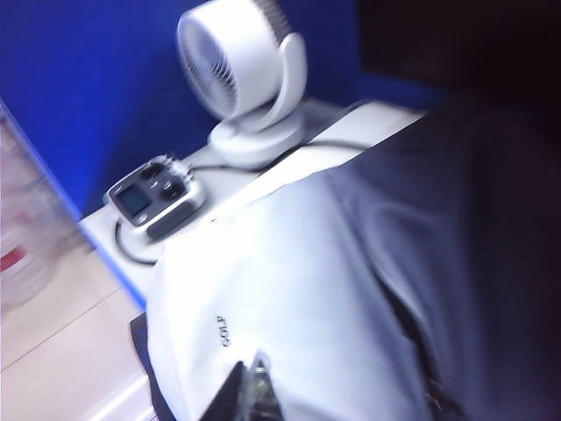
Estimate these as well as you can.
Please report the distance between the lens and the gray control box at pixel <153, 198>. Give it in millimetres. Around 779 mm.
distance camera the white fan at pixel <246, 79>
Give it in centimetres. The depth is 71 cm.
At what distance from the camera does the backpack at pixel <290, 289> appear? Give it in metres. I'd estimate 0.37 m.
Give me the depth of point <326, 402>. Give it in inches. Estimated at 13 in.
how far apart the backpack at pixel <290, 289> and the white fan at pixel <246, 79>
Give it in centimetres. Roughly 47 cm.
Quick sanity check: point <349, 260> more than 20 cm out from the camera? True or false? True
